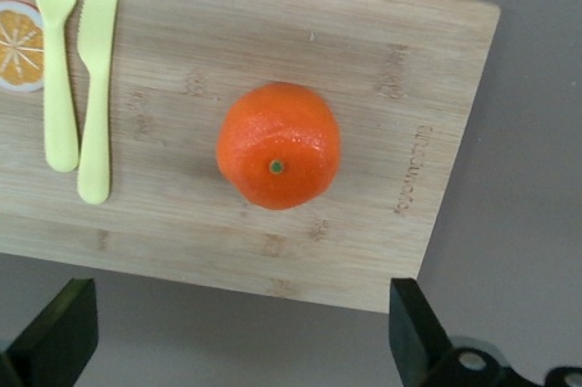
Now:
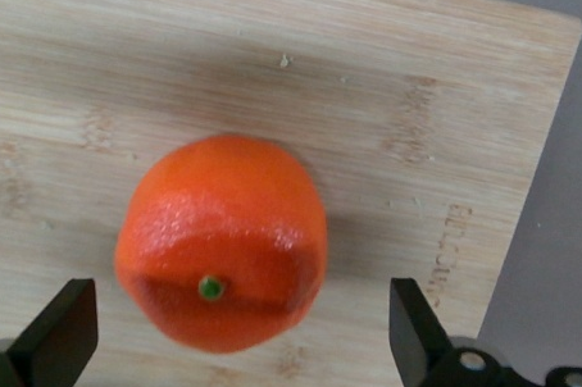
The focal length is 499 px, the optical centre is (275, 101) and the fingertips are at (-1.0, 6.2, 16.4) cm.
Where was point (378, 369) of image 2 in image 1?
[375, 233]
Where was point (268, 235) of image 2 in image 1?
[307, 138]
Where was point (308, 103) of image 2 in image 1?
[327, 62]
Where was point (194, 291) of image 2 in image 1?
[267, 168]
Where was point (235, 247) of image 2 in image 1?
[289, 145]
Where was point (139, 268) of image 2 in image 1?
[234, 157]
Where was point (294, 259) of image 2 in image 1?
[321, 154]
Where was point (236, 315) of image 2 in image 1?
[289, 183]
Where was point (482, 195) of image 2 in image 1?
[438, 119]
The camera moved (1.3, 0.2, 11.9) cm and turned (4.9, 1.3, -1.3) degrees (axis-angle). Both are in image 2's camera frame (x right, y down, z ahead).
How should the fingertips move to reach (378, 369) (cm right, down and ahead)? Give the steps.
Same point in image 1: (375, 233)
Lens distortion: small
Corrected for the turn = (375, 233) rotated by (-4.9, -1.3, 1.3) degrees = (362, 281)
Parallax in y = 281 - 369 = -88 px
Pixels from centre = 281 - 101 = 180 px
Depth = (focal length × move down - pixels from centre × move ahead) / parallax = (499 × 0.2 - 180 × 11.9) / (-88) = (99.8 - 2142) / (-88) = -2042.2 / (-88) = 23.2 cm
Right of the camera = (x - centre x) × depth / focal length = (378 - 275) × 23.2 / 499 = 4.8 cm
Down from the camera = (y - centre y) × depth / focal length = (369 - 101) × 23.2 / 499 = 12.5 cm
Offset = (right, down, depth) - fingertips = (4.8, 12.5, 23.2) - (-1.0, 6.2, 16.4) = (5.8, 6.3, 6.8) cm
Would the fingertips close on that exact spot? no
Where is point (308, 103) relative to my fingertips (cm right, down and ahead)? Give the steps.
Same point in image 1: (327, 62)
Lens distortion: small
Corrected for the turn = (327, 62) rotated by (-4.9, -1.3, 1.3) degrees = (316, 106)
Parallax in x = 316 - 308 = 8 px, too small to triangulate
Estimated depth ≈ 19.9 cm
Right of the camera = (x - centre x) × depth / focal length = (308 - 275) × 19.9 / 499 = 1.3 cm
Down from the camera = (y - centre y) × depth / focal length = (103 - 101) × 19.9 / 499 = 0.1 cm
Offset = (right, down, depth) - fingertips = (1.3, 0.1, 19.9) - (-1.0, 6.2, 16.4) = (2.3, -6.1, 3.5) cm
Would the fingertips close on that exact spot? no
